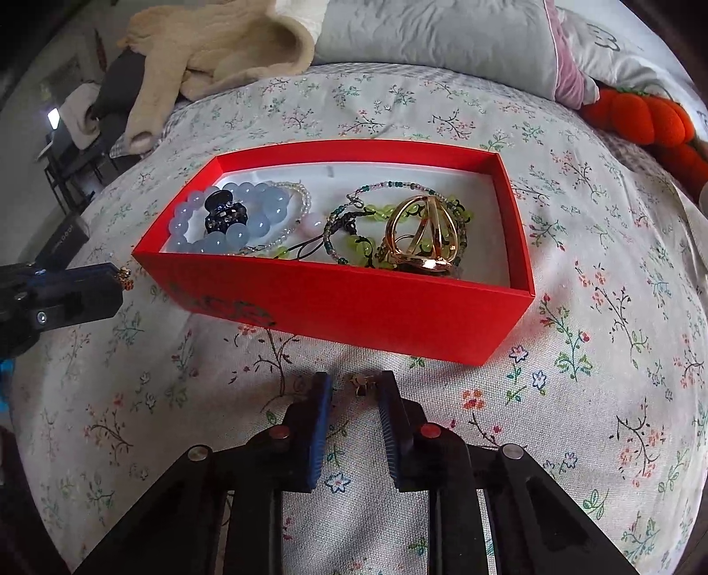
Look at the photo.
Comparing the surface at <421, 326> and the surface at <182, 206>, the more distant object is the surface at <182, 206>.
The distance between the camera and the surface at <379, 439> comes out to 104 millimetres.
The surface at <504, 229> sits 95 millimetres from the camera.
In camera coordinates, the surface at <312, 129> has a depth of 304 millimetres.
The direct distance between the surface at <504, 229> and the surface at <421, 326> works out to 53 millimetres.
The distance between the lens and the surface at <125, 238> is 203 millimetres.
